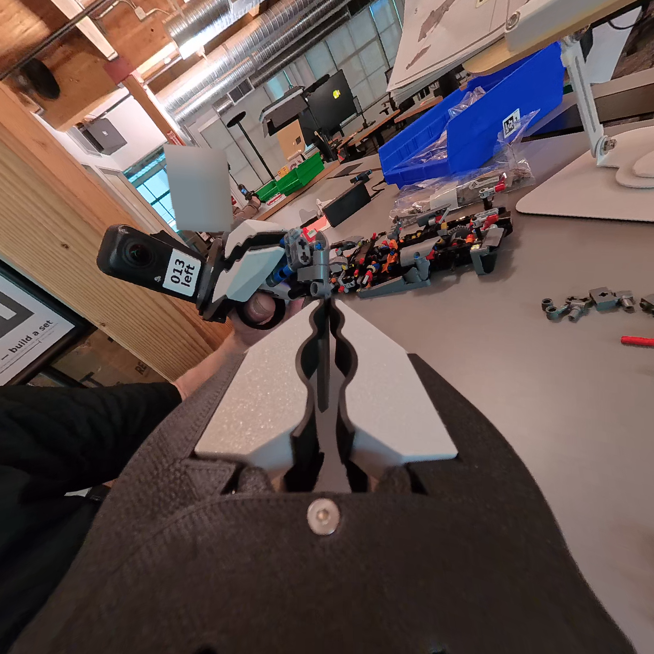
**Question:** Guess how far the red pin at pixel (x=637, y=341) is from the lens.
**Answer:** The camera depth at the red pin at pixel (x=637, y=341) is 17.1 cm.

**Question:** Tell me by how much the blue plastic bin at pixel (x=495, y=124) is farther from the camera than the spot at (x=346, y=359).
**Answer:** The front-to-back separation from the spot at (x=346, y=359) back to the blue plastic bin at pixel (x=495, y=124) is 37.7 cm.

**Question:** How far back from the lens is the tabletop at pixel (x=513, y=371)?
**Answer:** Relative to the camera, the tabletop at pixel (x=513, y=371) sits at a depth of 20.3 cm.

